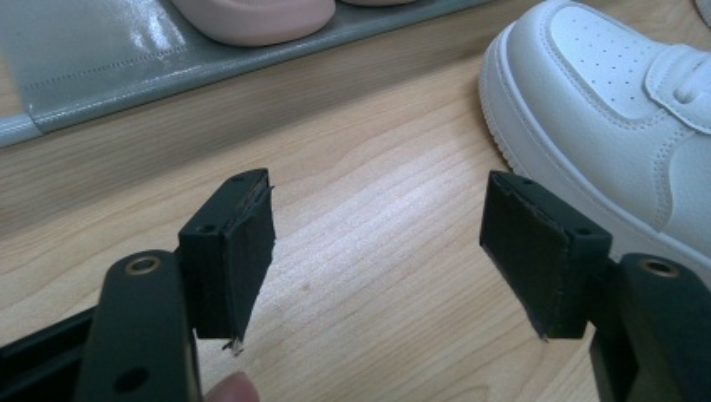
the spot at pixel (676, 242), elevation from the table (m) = 0.028
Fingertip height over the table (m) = 0.067
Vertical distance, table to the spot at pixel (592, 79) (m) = 0.053
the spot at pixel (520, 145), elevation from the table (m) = 0.016
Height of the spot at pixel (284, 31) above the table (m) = 0.021
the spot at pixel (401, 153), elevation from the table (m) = 0.000
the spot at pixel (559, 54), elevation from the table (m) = 0.052
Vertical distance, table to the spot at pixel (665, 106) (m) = 0.060
